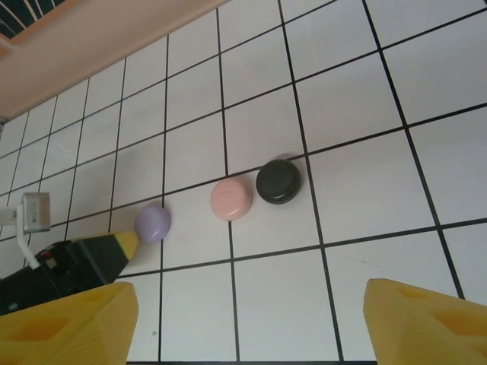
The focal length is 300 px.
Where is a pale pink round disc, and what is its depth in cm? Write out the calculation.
Position in the image: (230, 199)
Edges: (212, 210), (246, 189)
Apparent size = √((246 − 212)² + (210 − 189)²) = 40 px
Actual size ≈ 4.6 cm
Depth = focal length × actual size / apparent size = 300 × 4.6 / 40 = 34.5 cm
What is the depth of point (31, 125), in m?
0.652
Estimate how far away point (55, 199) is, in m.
0.522
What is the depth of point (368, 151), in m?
0.299
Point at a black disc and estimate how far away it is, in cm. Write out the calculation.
Position in the image: (278, 182)
Edges: (256, 182), (300, 182)
Apparent size = 300 − 256 = 44 px
Actual size ≈ 4.8 cm
Depth = focal length × actual size / apparent size = 300 × 4.8 / 44 = 32.7 cm
